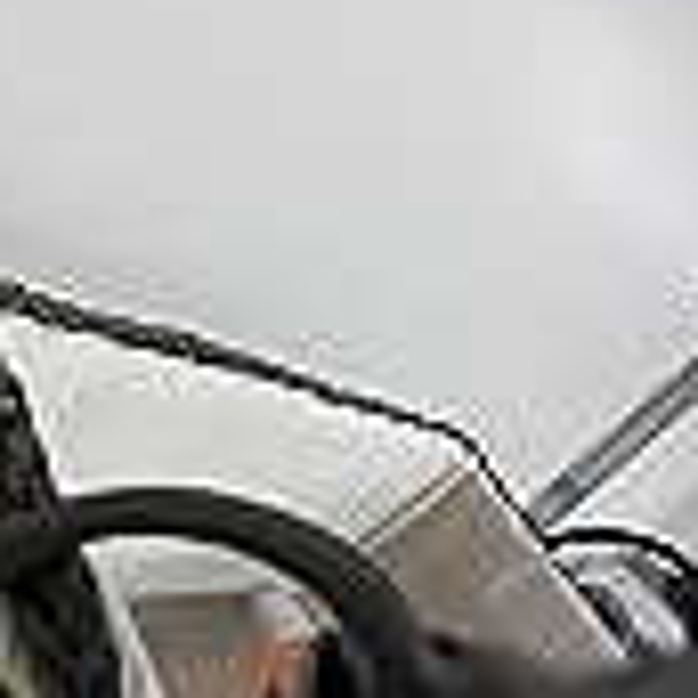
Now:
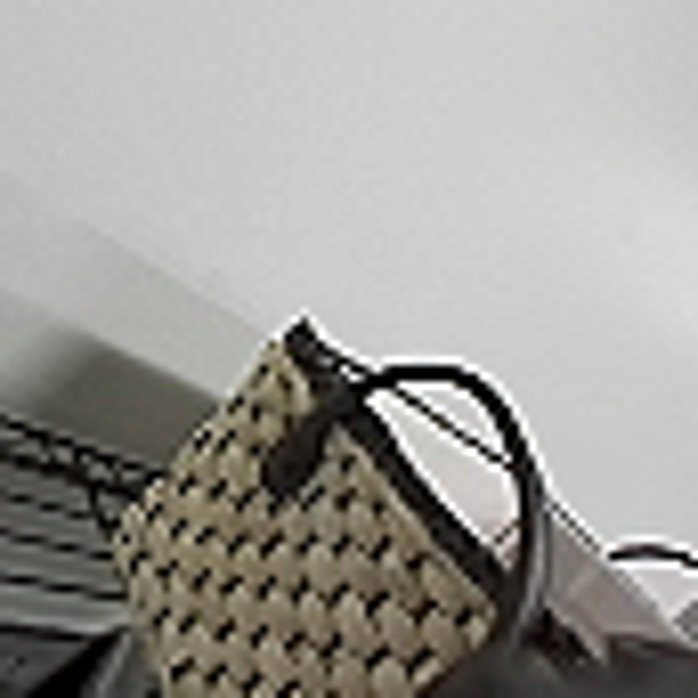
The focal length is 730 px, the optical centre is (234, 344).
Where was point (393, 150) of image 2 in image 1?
out of view
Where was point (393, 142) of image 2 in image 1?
out of view
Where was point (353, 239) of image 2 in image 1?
[97, 61]
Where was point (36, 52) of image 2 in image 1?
out of view
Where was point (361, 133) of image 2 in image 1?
out of view
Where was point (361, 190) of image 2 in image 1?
out of view
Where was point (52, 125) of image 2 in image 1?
out of view
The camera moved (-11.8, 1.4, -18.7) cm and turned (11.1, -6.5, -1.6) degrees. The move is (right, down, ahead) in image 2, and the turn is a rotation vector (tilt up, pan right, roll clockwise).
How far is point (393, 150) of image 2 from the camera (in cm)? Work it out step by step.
Match in image 1: out of view, so can't triangulate
Depth by eye ≈ 55.3 cm
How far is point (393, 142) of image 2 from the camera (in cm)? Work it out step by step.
Match in image 1: out of view, so can't triangulate
Depth by eye ≈ 54.9 cm
